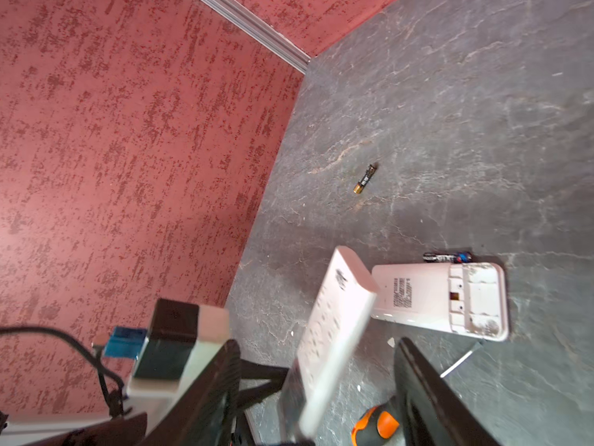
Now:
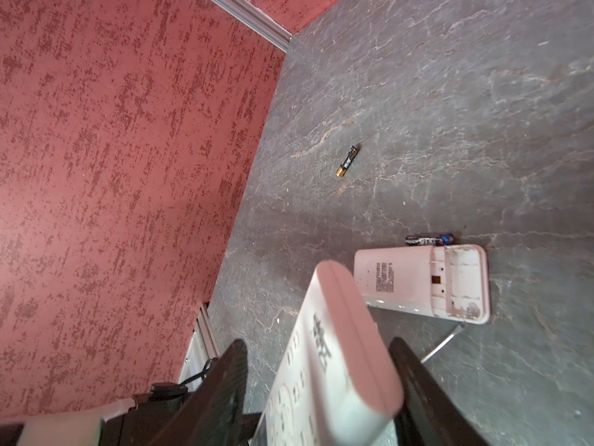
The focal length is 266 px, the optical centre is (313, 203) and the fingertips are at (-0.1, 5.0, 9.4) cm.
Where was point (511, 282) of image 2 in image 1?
[529, 301]
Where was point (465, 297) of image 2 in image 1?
[483, 314]
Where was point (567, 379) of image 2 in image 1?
[588, 399]
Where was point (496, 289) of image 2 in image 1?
[515, 307]
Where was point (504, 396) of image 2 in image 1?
[524, 415]
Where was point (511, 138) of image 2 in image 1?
[528, 162]
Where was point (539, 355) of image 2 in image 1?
[559, 375]
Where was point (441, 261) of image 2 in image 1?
[459, 278]
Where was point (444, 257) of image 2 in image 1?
[462, 274]
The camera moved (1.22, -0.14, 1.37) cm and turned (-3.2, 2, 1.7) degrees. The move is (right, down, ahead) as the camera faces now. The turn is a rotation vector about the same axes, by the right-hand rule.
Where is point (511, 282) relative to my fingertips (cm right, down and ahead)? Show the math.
In image 1: (529, 301)
Lens distortion: small
Without the rotation = (529, 301) rotated by (3.2, -2, -1.7) degrees = (513, 276)
Disparity in y = 276 - 282 = -6 px, too small to triangulate
Estimated depth ≈ 18.6 cm
Right of the camera ≈ 13.9 cm
Down from the camera ≈ 5.2 cm
From the fingertips = (right, down, depth) - fingertips = (13.9, 5.2, 18.6) - (-0.1, 5.0, 9.4) = (14.0, 0.2, 9.2) cm
If I closed now, would that point be between the fingertips? no
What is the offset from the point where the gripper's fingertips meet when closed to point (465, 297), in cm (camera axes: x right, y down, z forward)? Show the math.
In image 1: (483, 314)
Lens distortion: small
Without the rotation = (483, 314) rotated by (3.2, -2, -1.7) degrees = (470, 290)
Disparity in y = 290 - 297 = -7 px, too small to triangulate
Estimated depth ≈ 19.7 cm
Right of the camera ≈ 11.3 cm
Down from the camera ≈ 6.6 cm
From the fingertips = (right, down, depth) - fingertips = (11.3, 6.6, 19.7) - (-0.1, 5.0, 9.4) = (11.4, 1.6, 10.3) cm
If I closed now, would that point be between the fingertips? no
